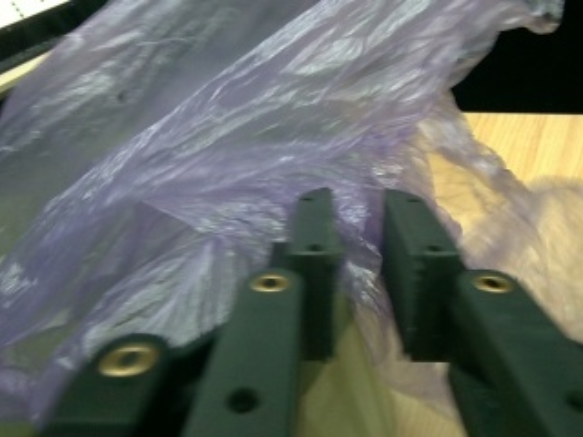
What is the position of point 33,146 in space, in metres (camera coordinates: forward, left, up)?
(0.159, 0.098, 0.027)

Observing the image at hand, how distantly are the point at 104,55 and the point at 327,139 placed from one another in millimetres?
99

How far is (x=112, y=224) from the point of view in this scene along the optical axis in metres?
0.140

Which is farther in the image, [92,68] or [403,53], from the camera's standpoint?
[92,68]

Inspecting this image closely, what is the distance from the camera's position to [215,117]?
150 millimetres

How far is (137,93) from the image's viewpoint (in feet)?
0.541

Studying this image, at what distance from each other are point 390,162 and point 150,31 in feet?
0.375

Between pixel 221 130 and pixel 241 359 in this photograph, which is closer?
pixel 241 359

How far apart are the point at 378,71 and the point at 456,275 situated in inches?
3.61

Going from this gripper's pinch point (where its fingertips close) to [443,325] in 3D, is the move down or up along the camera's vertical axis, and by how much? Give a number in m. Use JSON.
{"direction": "down", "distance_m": 0.020}

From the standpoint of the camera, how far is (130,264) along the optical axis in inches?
5.25

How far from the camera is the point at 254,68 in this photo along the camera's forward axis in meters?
0.153

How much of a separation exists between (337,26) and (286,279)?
0.112m

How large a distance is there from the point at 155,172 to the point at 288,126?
50mm

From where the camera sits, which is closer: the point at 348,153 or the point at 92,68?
the point at 348,153

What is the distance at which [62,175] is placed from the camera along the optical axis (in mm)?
160

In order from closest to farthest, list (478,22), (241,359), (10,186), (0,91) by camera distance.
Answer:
(241,359)
(478,22)
(10,186)
(0,91)

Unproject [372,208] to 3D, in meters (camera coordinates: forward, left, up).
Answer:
(0.110, -0.023, 0.003)

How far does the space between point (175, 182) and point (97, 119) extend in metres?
0.052

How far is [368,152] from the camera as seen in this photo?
131 millimetres

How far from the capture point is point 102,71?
164mm

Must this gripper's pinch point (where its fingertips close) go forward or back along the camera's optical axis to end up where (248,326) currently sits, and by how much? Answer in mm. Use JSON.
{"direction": "back", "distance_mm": 47}

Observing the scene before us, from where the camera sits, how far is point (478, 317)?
0.203ft

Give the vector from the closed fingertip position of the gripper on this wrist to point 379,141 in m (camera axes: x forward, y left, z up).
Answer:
(0.023, -0.011, 0.029)

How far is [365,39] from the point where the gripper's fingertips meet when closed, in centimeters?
7.6

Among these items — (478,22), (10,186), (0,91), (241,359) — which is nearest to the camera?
(241,359)

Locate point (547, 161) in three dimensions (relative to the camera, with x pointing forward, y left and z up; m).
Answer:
(0.379, -0.261, 0.059)
